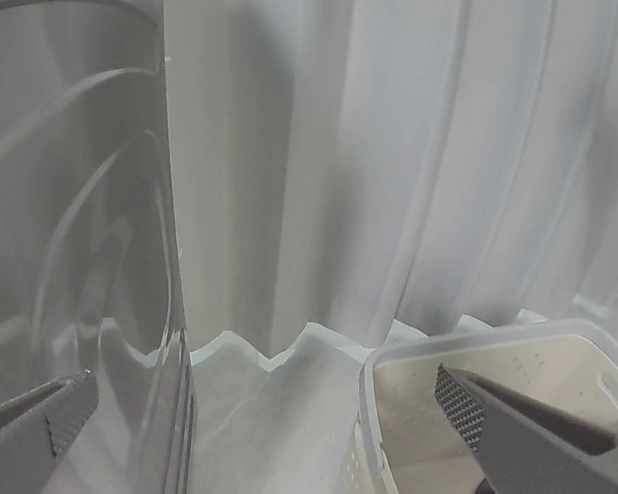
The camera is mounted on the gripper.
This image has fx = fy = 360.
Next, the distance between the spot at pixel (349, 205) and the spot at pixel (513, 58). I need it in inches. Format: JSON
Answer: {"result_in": 15.5}
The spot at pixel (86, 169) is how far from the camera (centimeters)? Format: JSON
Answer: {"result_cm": 16.4}
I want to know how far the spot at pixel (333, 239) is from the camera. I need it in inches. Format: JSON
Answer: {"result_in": 29.2}
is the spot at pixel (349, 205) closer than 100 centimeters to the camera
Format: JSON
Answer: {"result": true}
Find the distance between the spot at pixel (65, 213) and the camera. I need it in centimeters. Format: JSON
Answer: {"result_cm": 14.6}
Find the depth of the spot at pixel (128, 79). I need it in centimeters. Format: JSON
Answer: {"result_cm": 21.5}
